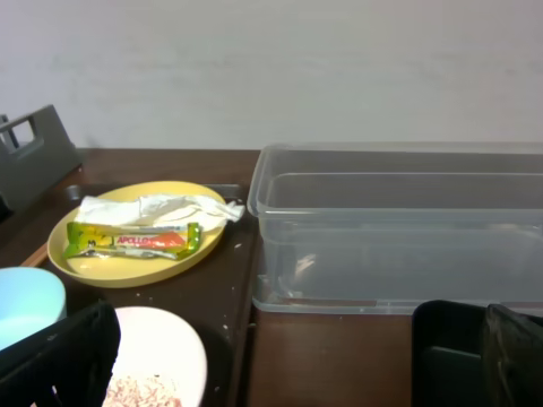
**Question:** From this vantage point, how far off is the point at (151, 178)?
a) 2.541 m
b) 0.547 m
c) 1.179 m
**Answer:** b

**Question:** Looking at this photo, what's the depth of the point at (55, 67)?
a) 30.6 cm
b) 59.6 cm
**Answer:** b

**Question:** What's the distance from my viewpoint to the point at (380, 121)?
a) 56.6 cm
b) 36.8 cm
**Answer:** a

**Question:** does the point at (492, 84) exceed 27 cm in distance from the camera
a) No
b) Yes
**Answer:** b

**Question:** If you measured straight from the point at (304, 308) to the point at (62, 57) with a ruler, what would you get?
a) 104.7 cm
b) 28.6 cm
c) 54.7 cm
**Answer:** c

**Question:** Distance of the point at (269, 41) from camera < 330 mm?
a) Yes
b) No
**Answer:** b

